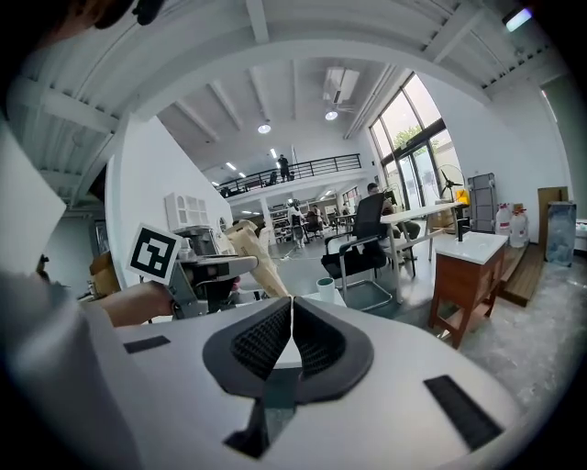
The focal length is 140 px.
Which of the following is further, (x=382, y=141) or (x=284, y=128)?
(x=284, y=128)

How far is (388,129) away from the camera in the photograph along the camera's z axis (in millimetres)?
3982

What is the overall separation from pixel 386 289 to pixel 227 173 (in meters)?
7.84

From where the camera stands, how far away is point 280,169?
21.085ft

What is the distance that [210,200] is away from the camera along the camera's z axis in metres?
3.41

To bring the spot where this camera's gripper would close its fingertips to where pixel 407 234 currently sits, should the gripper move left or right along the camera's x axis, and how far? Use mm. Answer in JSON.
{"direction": "right", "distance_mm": 1156}

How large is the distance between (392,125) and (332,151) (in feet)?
10.12

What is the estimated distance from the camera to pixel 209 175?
6.46 m

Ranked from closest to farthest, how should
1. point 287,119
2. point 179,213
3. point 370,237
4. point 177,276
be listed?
point 177,276 < point 370,237 < point 179,213 < point 287,119

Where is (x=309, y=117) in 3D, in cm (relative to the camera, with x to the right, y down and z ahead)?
(71.4, -539.9, 554.4)

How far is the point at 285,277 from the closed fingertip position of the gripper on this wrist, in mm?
2340

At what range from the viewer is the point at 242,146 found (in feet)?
19.51

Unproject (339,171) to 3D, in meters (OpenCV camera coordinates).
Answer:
(2.128, -2.814, 6.075)

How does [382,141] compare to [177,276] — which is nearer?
[177,276]

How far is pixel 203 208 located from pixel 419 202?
20.926ft

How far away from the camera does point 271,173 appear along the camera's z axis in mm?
6537

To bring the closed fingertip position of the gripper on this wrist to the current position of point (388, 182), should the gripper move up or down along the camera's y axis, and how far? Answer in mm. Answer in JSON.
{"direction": "up", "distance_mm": 2090}

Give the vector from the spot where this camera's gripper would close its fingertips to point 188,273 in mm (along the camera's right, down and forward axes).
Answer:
(-141, 6, 56)

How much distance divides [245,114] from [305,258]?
21.566 ft

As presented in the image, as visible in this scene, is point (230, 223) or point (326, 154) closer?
point (230, 223)

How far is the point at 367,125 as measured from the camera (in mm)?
4833

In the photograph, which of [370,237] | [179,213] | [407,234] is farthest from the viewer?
[179,213]

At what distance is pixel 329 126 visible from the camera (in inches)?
230.69

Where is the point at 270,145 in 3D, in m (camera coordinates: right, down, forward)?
(-1.199, -4.186, 6.127)

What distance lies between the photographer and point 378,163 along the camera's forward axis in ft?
16.55

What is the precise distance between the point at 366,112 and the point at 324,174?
3.23m

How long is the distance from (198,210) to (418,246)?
459.7 centimetres
